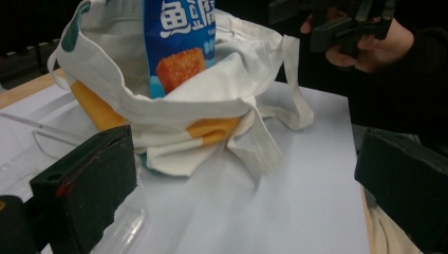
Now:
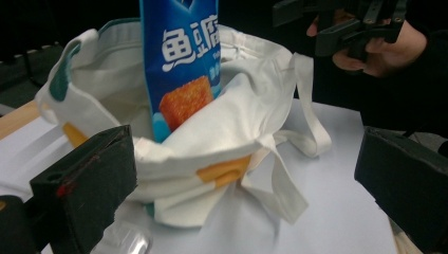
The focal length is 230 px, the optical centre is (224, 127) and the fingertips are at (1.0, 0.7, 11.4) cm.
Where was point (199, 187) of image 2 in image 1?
[187, 142]
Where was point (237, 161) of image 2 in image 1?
[223, 121]
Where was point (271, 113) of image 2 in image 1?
[257, 86]
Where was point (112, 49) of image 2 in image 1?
[118, 19]
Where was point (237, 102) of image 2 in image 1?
[227, 72]
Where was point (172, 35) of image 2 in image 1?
[170, 7]
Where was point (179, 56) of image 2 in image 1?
[175, 26]
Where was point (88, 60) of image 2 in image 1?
[96, 23]
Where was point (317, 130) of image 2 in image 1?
[300, 104]
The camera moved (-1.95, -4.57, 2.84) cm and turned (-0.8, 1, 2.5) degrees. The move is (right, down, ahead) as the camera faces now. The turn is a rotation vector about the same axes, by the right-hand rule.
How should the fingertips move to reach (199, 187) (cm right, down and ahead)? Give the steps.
Match in image 1: (187, 142)
Lens distortion: small
With the camera's turn undone = (187, 142) rotated by (0.8, -1, -2.5) degrees = (184, 141)
Shift in y = 141 − 187 = -46 px
Pixels from centre = 141 − 127 = 14 px
Depth = (focal length × move down − pixels from centre × move ahead) ÷ shift = (230 × (-4.57) − 14 × 2.84) ÷ (-46) = (-1051.1 − 39.76) ÷ (-46) = -1090.86 ÷ (-46) = 23.7 cm
Right of the camera = (x − centre x) × depth ÷ focal length = (199 − 224) × 23.7 ÷ 230 = -2.6 cm
Down from the camera = (y − centre y) × depth ÷ focal length = (187 − 127) × 23.7 ÷ 230 = 6.2 cm
Offset = (right, down, depth) − fingertips = (-2.6, 6.2, 23.7) − (1.0, 0.7, 11.4) = (-3.6, 5.5, 12.3) cm
Between the fingers? no
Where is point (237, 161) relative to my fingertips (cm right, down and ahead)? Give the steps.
Match in image 1: (223, 121)
Lens distortion: small
With the camera's turn undone = (223, 121) rotated by (0.8, -1, -2.5) degrees = (219, 118)
Shift in y = 118 − 161 = -43 px
Pixels from centre = 118 − 127 = -9 px
Depth = (focal length × move down − pixels from centre × move ahead) ÷ shift = (230 × (-4.57) − (-9) × 2.84) ÷ (-43) = (-1051.1 − (-25.56)) ÷ (-43) = -1025.54 ÷ (-43) = 23.8 cm
Right of the camera = (x − centre x) × depth ÷ focal length = (237 − 224) × 23.8 ÷ 230 = 1.3 cm
Down from the camera = (y − centre y) × depth ÷ focal length = (161 − 127) × 23.8 ÷ 230 = 3.5 cm
Offset = (right, down, depth) − fingertips = (1.3, 3.5, 23.8) − (1.0, 0.7, 11.4) = (0.3, 2.8, 12.4) cm
Between the fingers? no
